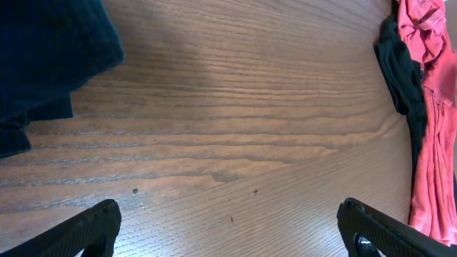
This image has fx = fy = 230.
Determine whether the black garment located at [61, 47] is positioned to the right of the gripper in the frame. no
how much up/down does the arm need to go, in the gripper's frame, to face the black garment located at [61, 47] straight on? 0.063 m up.
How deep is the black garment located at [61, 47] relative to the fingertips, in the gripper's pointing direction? Close to 0.005 m.
